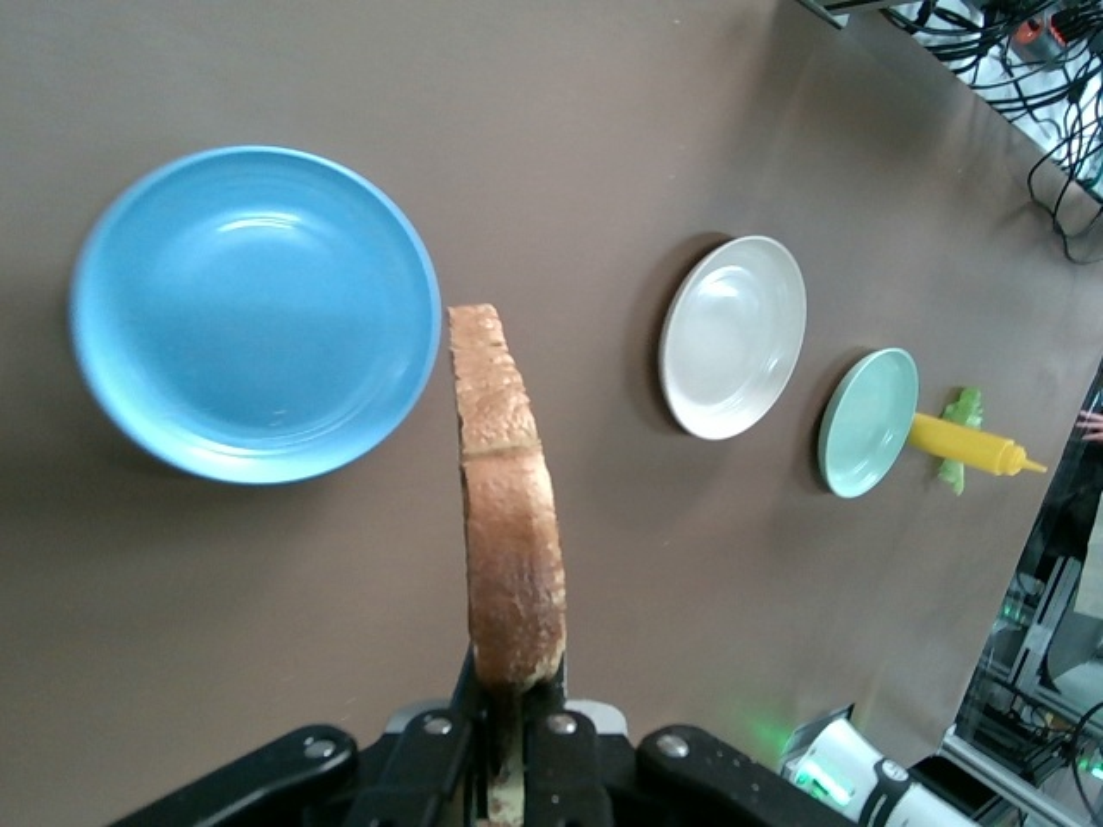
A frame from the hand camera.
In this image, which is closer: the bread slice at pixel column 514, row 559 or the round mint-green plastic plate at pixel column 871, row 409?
The bread slice
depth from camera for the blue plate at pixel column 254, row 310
39.9 cm
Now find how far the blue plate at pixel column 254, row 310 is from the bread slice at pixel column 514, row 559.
33.8 cm
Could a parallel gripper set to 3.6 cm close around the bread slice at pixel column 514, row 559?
Yes
